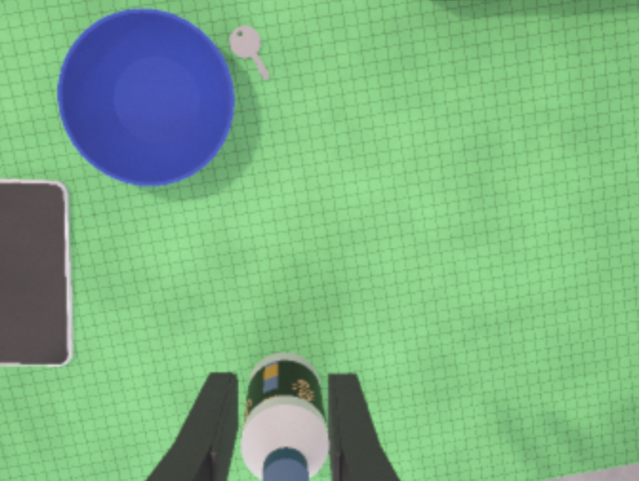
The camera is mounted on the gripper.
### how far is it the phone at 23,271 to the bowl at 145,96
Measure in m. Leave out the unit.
0.171

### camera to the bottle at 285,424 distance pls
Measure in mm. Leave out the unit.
398

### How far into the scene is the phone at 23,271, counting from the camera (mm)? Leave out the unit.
455

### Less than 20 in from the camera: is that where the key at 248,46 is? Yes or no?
yes

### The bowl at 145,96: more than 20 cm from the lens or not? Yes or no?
yes

